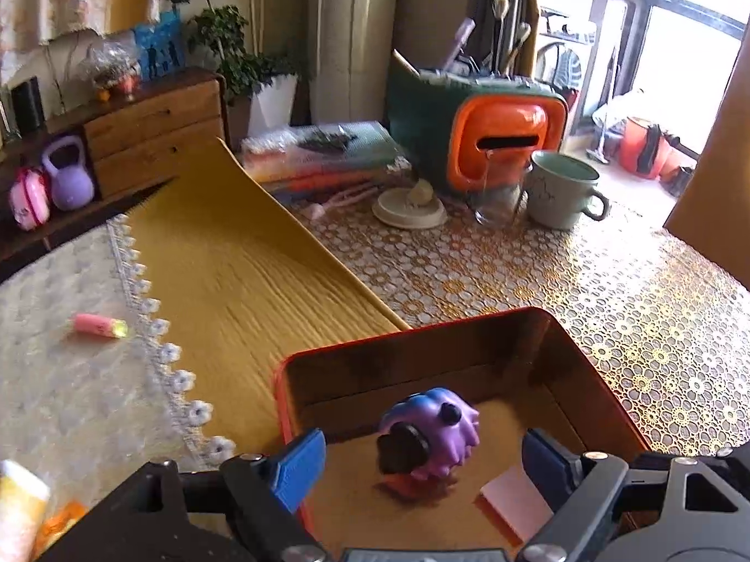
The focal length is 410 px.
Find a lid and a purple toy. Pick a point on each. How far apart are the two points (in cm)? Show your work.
Lid: pixel (393, 208), depth ≈ 45.8 cm
Purple toy: pixel (429, 432), depth ≈ 20.8 cm
Gap across the image ≈ 19.9 cm
Depth gap = 45.8 − 20.8 = 25.0 cm
Total distance = √(gap across the image² + depth gap²) = √(19.9² + 25.0²) = 32.0 cm
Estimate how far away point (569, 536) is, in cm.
6.4
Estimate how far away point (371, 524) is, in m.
0.227
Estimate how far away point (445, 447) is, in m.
0.208
